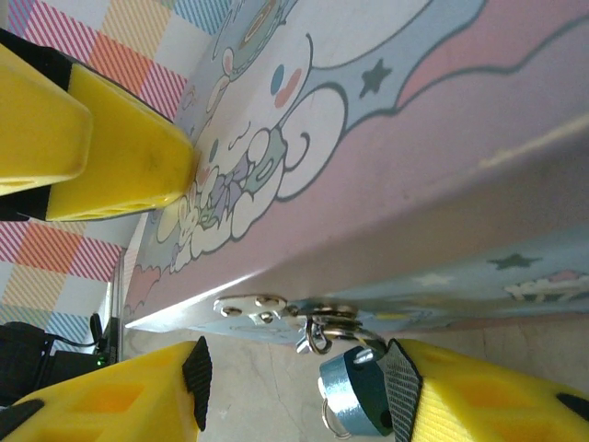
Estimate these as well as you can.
Question: How far away from the viewer does pixel <355, 376> sit? Answer in mm.
Answer: 108 millimetres

Question: How far away from the viewer does pixel <259, 364> sit? Answer in mm.
Answer: 188 millimetres

Question: How far away from the viewer does pixel <247, 80> sit? Answer in mm.
Answer: 104 millimetres

Question: How far away from the viewer does pixel <16, 63> sit? Answer in mm.
Answer: 74 millimetres

Question: How far away from the viewer does pixel <367, 362> sit? Answer in mm.
Answer: 110 millimetres

Question: How far away from the viewer does pixel <97, 132> sit? Answer in mm.
Answer: 122 millimetres

